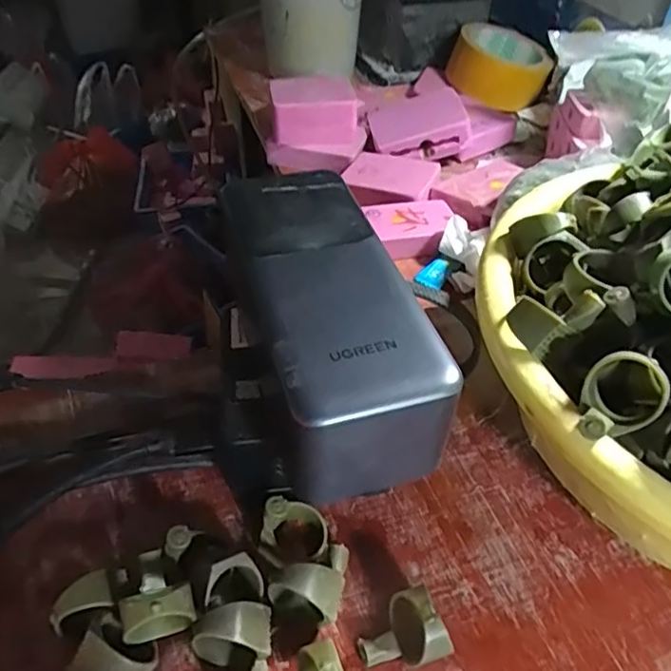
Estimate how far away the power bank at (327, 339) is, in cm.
21.8
